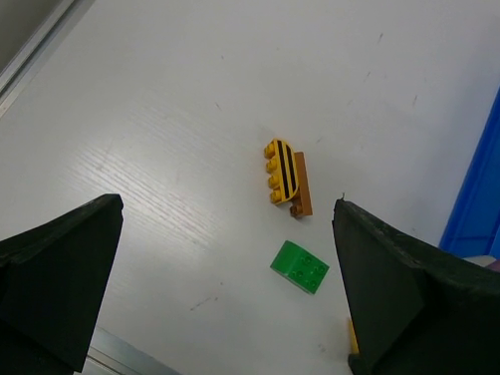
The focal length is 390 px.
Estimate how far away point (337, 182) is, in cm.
42.3
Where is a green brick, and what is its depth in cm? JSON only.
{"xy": [293, 263], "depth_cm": 37.8}
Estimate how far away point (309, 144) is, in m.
0.43
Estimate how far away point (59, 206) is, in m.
0.37
